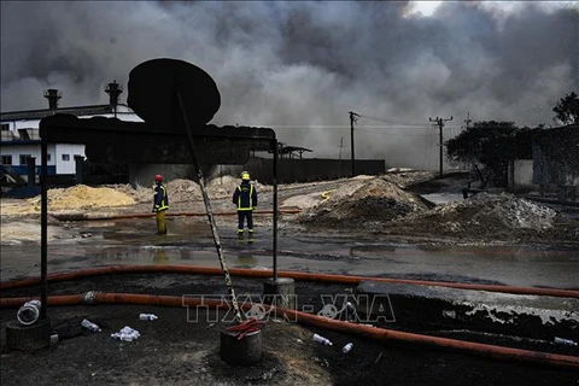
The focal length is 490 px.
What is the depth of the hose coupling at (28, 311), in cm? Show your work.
Endpoints: (29, 300), (29, 325)
True size ≈ 22.6 cm
Apparent size = 325 − 300 = 25 px
Distance = focal length × true size ÷ apparent size = 490 × 22.6 ÷ 25 = 443.0 cm
